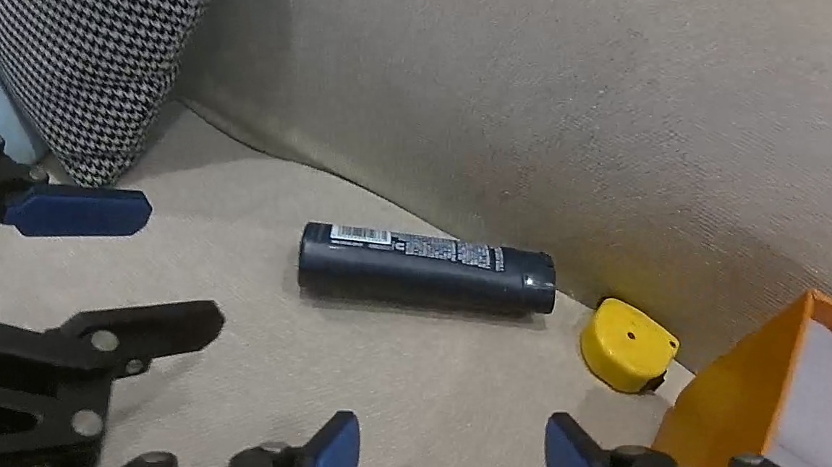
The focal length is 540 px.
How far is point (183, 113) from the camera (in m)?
0.309
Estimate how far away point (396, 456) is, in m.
0.214
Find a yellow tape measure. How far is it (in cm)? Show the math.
Pixel: (626, 348)
Opposite edges: (605, 382), (648, 317)
Span in pixels = sqrt((648 - 605)**2 + (382 - 317)**2) = 78 px
Actual span ~ 3.7 cm
Depth = focal length * actual span / span in pixels = 540 * 3.7 / 78 = 25.6 cm
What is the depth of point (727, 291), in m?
0.219
